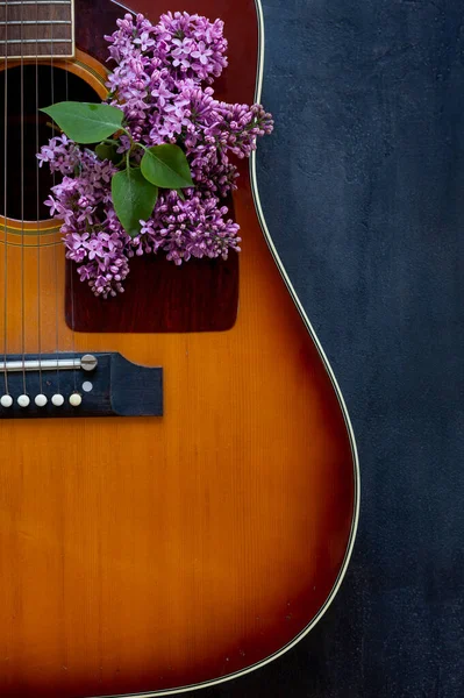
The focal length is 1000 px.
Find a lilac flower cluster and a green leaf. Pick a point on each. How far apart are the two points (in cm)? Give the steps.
Lilac flower cluster: pixel (158, 118), depth ≈ 62.4 cm
Green leaf: pixel (85, 120), depth ≈ 60.6 cm
Difference across the image ≈ 4.4 cm
Depth difference = 62.4 − 60.6 = 1.8 cm
Total distance = √(difference across the image² + depth difference²) = √(4.4² + 1.8²) = 4.8 cm
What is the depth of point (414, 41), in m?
0.799
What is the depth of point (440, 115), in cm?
80.1
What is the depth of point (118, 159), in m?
0.633
